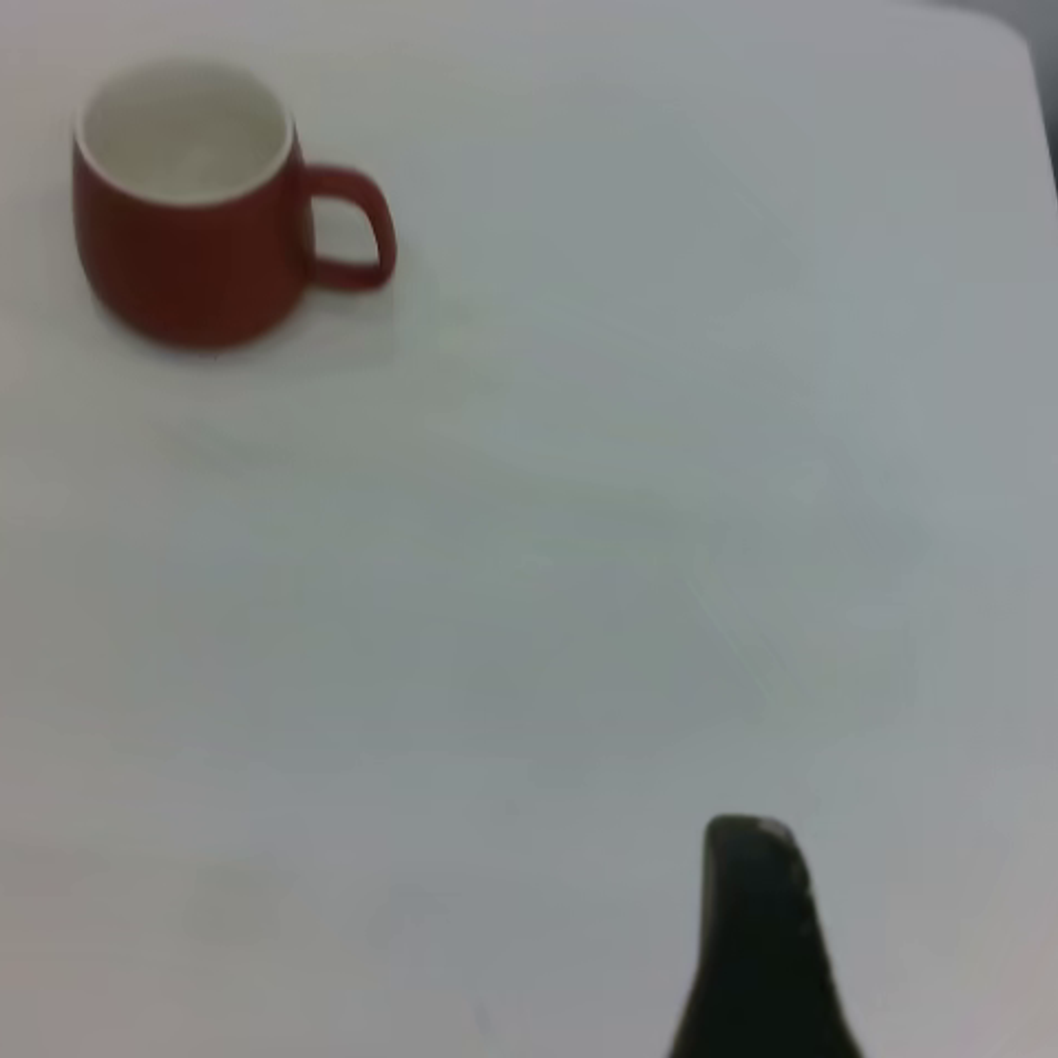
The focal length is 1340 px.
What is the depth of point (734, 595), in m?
0.528
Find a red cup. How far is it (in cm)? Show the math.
Pixel: (151, 199)
Edges: (164, 60), (271, 325)
Span in pixels = sqrt((271 - 164)^2 + (325 - 60)^2) = 286 px
Actual span: about 11.2 cm
Depth = focal length * actual span / span in pixels = 1340 * 11.2 / 286 = 52.5 cm
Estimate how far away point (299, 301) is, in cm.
57.3
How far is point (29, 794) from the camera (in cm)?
45.9
